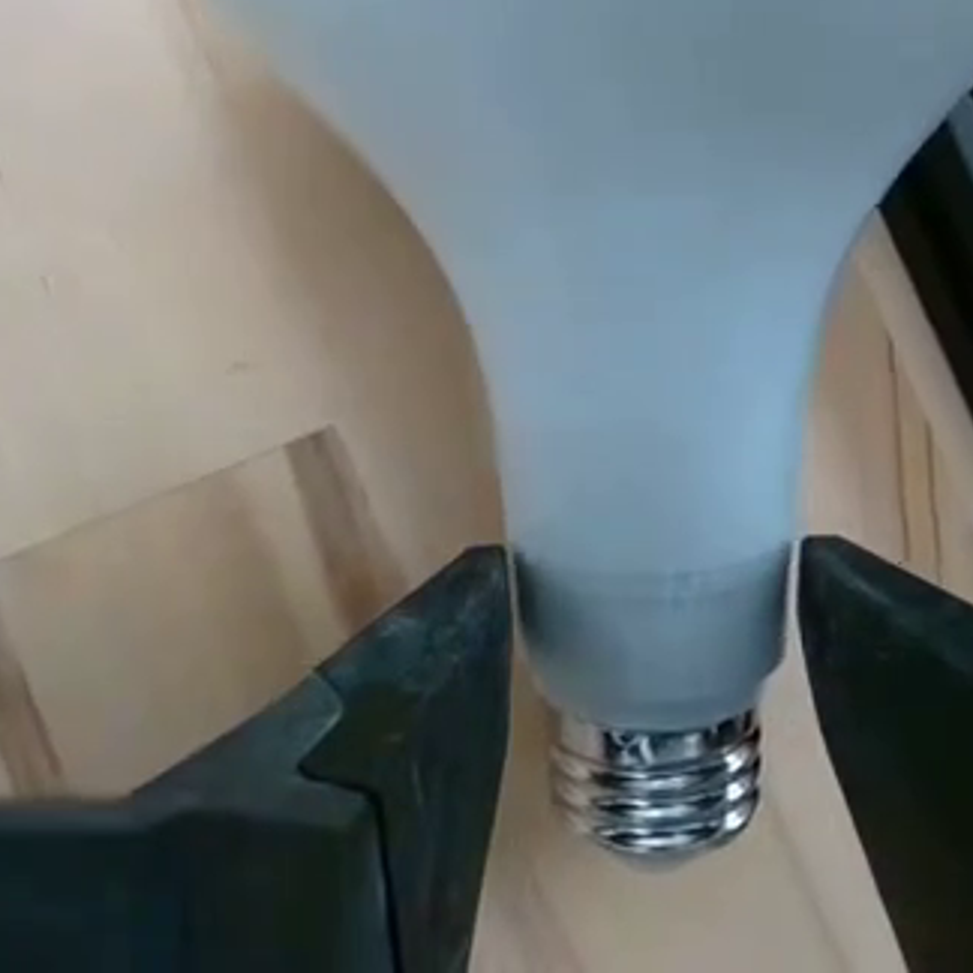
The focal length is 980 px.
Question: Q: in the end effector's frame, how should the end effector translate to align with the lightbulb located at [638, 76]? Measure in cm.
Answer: Move 0.5 cm to the left and 5.5 cm up.

